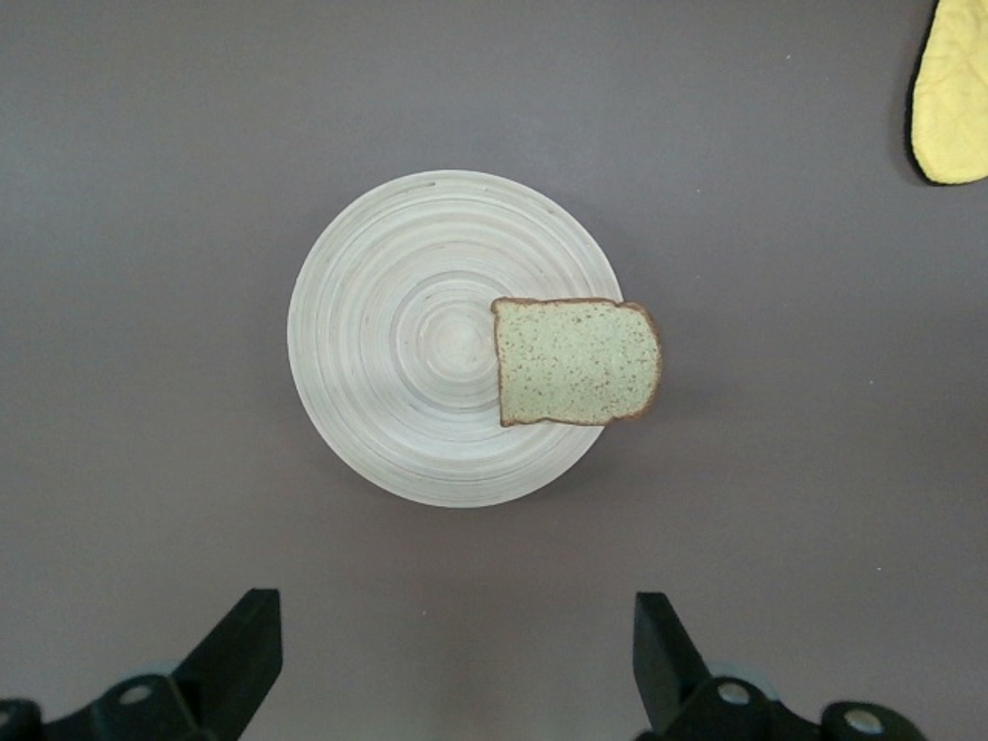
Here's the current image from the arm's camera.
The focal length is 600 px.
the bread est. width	141 mm
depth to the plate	551 mm
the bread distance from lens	511 mm
